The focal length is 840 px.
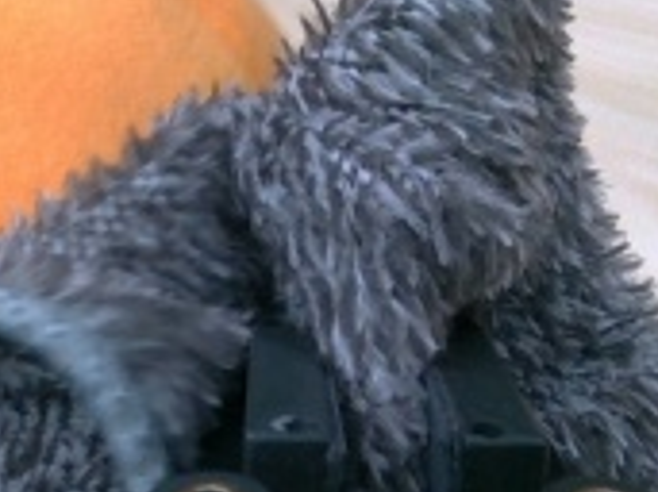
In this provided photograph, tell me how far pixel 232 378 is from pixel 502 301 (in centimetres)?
3.4

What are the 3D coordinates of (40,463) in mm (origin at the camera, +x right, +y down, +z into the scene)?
(-31, 23, 86)

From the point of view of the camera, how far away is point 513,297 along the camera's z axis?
0.333ft

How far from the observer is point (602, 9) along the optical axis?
24.8 centimetres

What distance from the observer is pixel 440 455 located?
0.255 feet

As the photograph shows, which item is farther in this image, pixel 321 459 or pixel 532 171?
pixel 532 171

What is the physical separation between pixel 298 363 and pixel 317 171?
21mm

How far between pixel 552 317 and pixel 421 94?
0.103ft

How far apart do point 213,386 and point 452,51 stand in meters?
0.04

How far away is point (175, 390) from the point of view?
0.08 metres

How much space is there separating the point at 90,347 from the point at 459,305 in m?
0.04

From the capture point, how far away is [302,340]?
90 mm

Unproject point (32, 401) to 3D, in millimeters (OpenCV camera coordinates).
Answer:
(-32, 17, 87)

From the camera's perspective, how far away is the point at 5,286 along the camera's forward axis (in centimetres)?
8.6

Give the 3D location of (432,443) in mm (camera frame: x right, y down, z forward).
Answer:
(10, 19, 81)

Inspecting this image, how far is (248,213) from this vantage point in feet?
0.31

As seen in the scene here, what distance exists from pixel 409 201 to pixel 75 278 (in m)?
0.04

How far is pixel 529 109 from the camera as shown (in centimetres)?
9.6

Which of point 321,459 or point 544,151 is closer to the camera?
point 321,459

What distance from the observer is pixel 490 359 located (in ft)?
0.29
